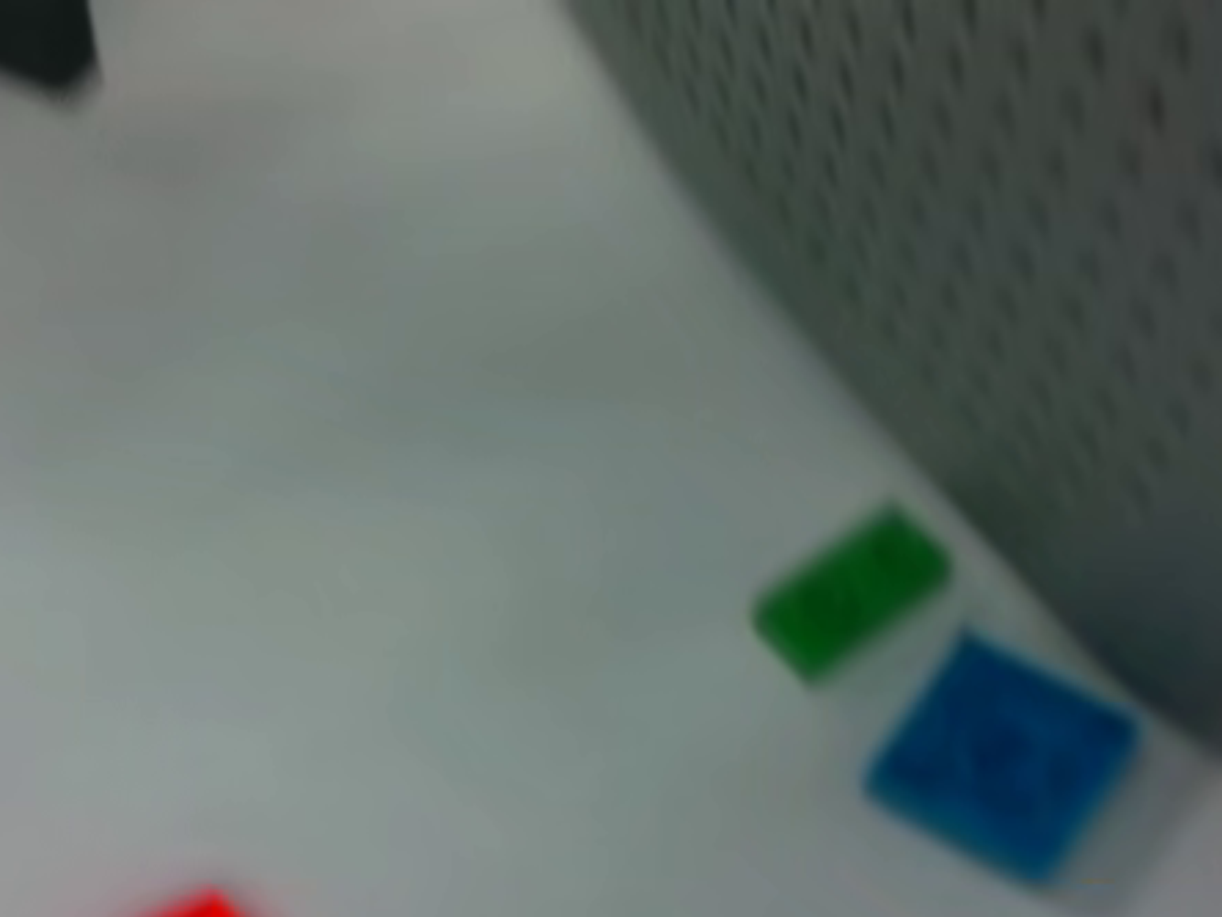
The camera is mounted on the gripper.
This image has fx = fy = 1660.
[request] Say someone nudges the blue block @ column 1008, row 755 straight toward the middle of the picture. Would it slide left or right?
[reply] left
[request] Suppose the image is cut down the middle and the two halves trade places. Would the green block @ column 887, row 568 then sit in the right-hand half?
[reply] no
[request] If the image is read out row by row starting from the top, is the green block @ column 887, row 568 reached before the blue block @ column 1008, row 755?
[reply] yes
